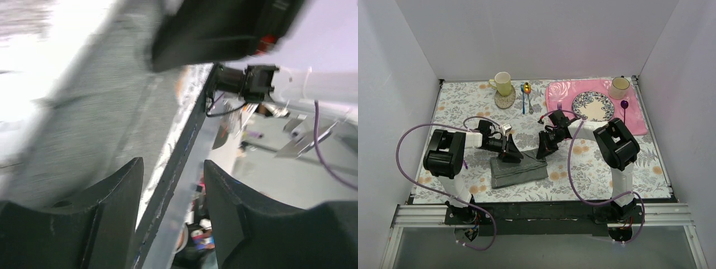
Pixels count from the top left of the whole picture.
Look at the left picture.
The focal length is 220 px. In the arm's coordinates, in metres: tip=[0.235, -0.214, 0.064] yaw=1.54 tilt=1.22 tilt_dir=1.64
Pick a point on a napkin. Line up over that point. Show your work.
Napkin: pixel (95, 112)
Going straight down, the gripper lands at: (118, 147)
Gap right in the picture ≈ -0.009 m
Gap up in the picture ≈ 0.039 m
Picture right, in the arm's axes = (cos(yaw), sin(yaw)) = (cos(1.54), sin(1.54)) = (0.031, 1.000)
Picture up, in the arm's axes = (-sin(yaw), cos(yaw)) = (-1.000, 0.031)
Move = gap right · picture right + gap up · picture up = -0.009 · (0.031, 1.000) + 0.039 · (-1.000, 0.031) = (-0.039, -0.008) m
Target = tip + move = (0.235, -0.214) + (-0.039, -0.008) = (0.196, -0.222) m
Distance to move = √((-0.039)² + (-0.008)²) = 0.040 m
Already lined up (within 0.02 m)? 0.040 ≥ 0.02, so no
